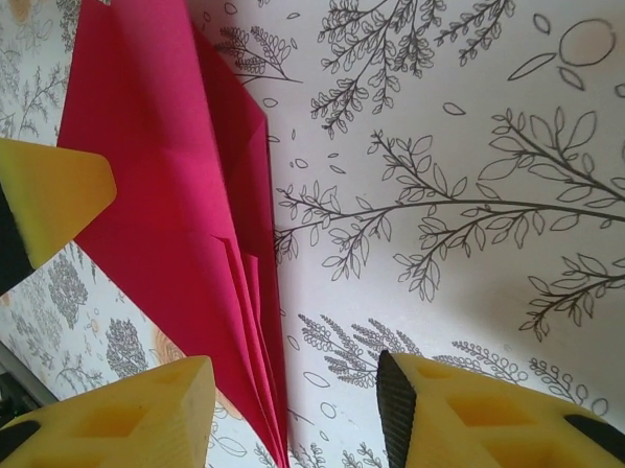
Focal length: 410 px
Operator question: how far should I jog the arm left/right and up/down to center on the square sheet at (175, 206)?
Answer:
4.7 centimetres left / 0.8 centimetres up.
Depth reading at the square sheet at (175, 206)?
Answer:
16.1 centimetres.
